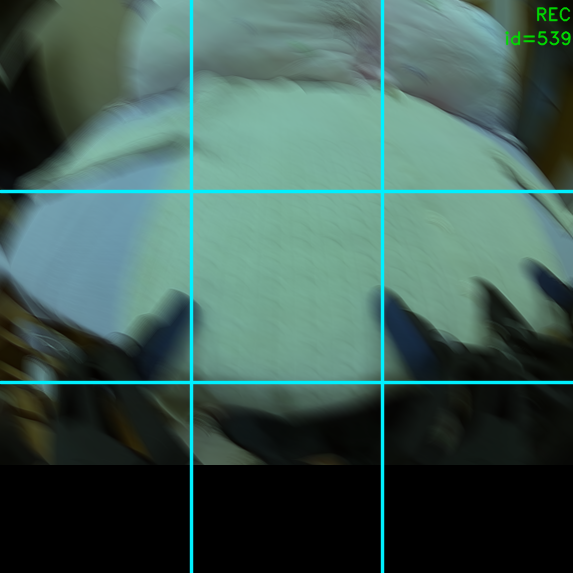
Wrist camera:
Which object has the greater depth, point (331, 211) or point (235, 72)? Point (235, 72)
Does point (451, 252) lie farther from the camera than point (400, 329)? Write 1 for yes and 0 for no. 1
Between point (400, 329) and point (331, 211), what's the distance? Roughly 3.3 inches
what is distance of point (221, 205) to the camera Roughly 5.7 inches
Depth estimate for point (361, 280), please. Roughly 4.3 inches
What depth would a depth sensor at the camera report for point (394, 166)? Roughly 6.9 inches
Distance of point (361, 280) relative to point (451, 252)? Roughly 2.8 inches
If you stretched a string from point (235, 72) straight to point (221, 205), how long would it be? Roughly 12.8 inches
